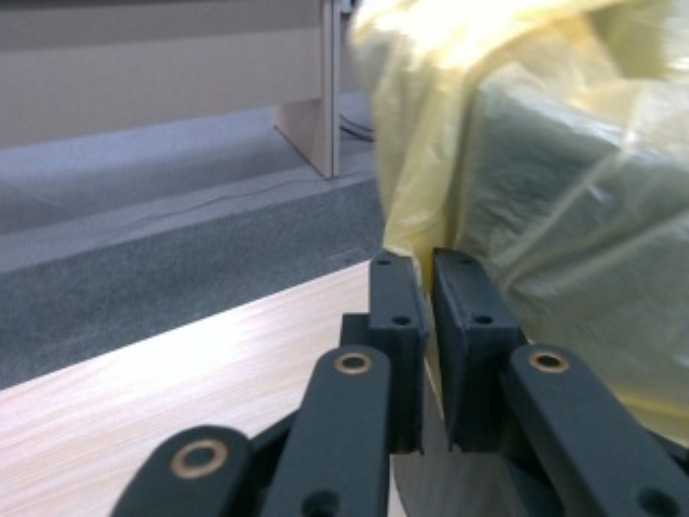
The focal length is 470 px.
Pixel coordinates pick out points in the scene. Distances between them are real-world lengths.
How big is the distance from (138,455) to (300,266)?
111.8cm

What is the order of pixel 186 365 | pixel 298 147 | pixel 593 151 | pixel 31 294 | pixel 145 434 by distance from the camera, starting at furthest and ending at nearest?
pixel 298 147 → pixel 31 294 → pixel 186 365 → pixel 145 434 → pixel 593 151

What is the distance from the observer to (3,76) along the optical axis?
1.207 meters

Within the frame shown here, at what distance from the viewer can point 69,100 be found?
4.265 feet

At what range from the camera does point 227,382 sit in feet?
1.184

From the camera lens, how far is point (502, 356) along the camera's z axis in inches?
2.96

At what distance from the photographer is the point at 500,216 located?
0.107 m

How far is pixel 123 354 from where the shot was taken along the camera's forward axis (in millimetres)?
381

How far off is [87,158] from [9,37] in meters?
0.791

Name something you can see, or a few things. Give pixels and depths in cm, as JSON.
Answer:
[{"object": "yellow bag", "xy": [627, 216], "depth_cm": 9.3}]

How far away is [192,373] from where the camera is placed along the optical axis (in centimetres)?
36.7

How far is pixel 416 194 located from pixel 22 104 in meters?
1.467

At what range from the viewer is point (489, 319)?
0.078m

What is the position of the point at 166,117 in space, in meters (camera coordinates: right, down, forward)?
(-0.526, -0.421, 1.441)

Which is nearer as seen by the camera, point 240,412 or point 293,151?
point 240,412

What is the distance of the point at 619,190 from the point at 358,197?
5.421ft

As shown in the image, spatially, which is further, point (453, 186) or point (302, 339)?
point (302, 339)

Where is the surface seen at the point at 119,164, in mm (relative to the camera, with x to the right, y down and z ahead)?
(-866, -363, 1886)
